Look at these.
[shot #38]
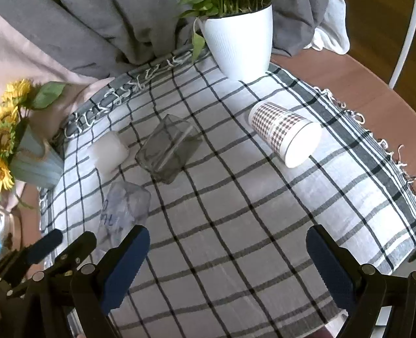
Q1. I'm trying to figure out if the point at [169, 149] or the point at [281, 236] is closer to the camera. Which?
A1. Closer: the point at [281, 236]

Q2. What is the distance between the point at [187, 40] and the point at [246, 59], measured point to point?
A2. Estimated: 209 mm.

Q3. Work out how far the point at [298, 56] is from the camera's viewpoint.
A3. Around 390 mm.

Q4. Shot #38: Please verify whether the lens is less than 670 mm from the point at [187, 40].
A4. Yes.

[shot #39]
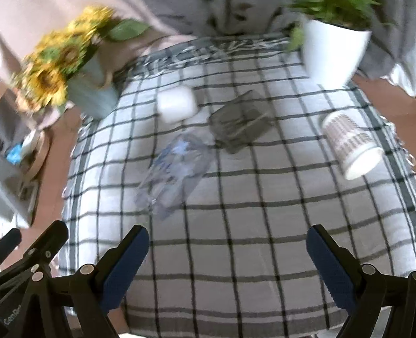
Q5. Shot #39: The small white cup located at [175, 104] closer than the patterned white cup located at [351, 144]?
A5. No.

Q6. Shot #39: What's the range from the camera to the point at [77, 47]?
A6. 260 mm, roughly.

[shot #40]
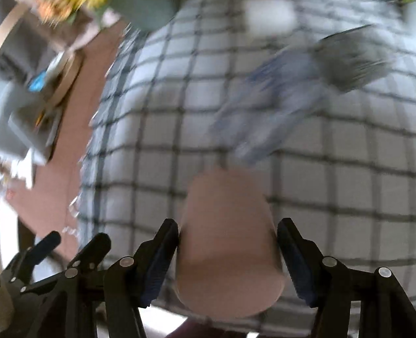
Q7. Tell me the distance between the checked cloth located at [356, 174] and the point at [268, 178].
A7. It comes to 99 mm.

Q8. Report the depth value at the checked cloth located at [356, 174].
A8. That's 173 mm.

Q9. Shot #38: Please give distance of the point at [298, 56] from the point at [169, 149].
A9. My estimate is 371 mm.

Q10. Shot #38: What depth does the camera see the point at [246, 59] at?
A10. That's 334 mm.

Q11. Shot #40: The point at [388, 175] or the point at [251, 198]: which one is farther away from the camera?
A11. The point at [388, 175], it's more distant.

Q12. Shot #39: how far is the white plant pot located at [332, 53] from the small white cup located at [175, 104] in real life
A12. Roughly 303 mm in a straight line.

